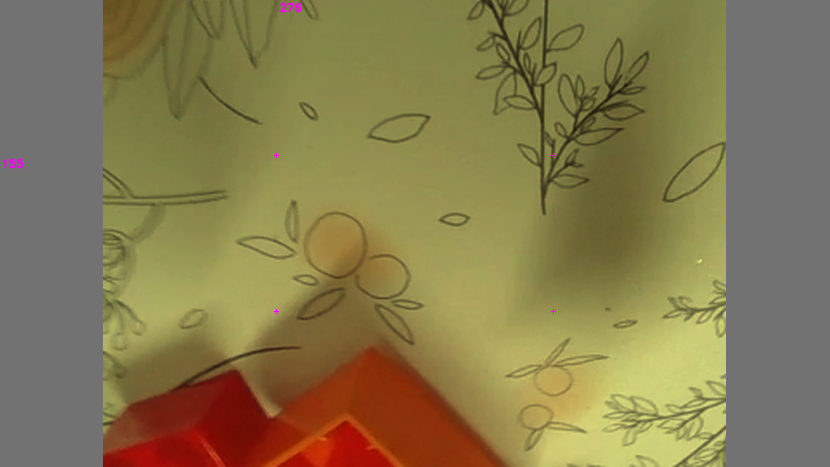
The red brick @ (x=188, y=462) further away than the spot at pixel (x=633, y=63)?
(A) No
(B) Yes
B
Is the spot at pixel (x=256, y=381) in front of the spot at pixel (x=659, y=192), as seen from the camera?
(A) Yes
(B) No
B
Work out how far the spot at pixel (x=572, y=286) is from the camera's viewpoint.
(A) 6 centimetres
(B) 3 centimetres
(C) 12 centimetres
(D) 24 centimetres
C
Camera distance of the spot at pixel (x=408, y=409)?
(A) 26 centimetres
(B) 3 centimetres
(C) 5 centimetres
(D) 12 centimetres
D
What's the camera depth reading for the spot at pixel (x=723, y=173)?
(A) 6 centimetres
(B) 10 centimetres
B
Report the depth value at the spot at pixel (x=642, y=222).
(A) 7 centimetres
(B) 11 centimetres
B
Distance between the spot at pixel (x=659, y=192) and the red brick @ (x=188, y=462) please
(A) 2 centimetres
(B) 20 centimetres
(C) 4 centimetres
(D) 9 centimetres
D
